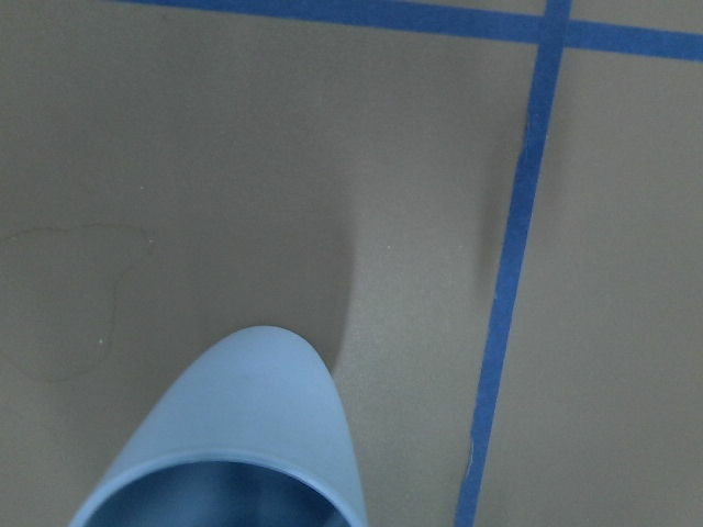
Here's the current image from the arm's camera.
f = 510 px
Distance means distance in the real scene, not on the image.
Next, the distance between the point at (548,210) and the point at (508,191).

2.0 centimetres

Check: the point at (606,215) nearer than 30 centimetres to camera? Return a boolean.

True

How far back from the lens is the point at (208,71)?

19.2 centimetres

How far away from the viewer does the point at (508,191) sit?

21.1 centimetres

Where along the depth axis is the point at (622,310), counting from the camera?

22.9 centimetres

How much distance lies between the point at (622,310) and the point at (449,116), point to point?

11.9 centimetres

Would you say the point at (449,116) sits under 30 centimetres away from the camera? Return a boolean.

True

